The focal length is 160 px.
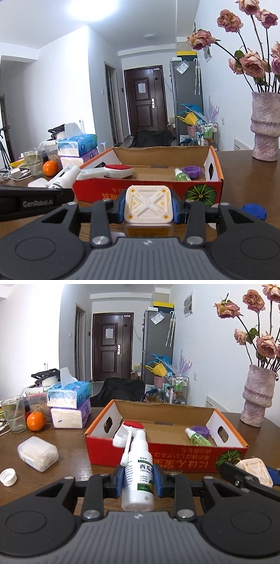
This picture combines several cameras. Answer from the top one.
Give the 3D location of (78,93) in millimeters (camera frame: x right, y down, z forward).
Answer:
(-1135, -891, 2753)

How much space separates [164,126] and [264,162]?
439.6cm

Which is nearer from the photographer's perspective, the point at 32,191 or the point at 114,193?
the point at 32,191

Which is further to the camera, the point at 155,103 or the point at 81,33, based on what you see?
the point at 155,103

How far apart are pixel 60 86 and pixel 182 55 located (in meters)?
2.476

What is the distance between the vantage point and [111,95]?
155.01 inches

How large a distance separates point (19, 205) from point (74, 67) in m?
3.187

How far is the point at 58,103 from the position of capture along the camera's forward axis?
9.416ft

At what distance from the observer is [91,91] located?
9.159 feet

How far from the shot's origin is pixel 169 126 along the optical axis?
448.6 centimetres

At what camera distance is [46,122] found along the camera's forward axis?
3.026 m

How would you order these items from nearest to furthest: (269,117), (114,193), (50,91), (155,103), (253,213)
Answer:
(253,213)
(114,193)
(269,117)
(50,91)
(155,103)

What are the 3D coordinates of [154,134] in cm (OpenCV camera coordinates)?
(16.1, -5.8, 183.8)

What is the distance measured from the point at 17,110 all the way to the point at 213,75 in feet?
13.938

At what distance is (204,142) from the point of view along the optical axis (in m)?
1.958

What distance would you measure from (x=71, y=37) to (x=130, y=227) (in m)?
3.526

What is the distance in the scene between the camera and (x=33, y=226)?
0.054 metres

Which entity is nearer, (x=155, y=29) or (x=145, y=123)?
(x=155, y=29)

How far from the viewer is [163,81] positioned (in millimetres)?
4508

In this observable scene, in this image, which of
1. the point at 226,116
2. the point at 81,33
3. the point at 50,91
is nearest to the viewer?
the point at 226,116

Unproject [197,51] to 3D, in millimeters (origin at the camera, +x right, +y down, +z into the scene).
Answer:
(1060, -1718, 2589)

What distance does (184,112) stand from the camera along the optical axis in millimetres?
2761

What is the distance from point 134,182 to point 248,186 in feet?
0.927
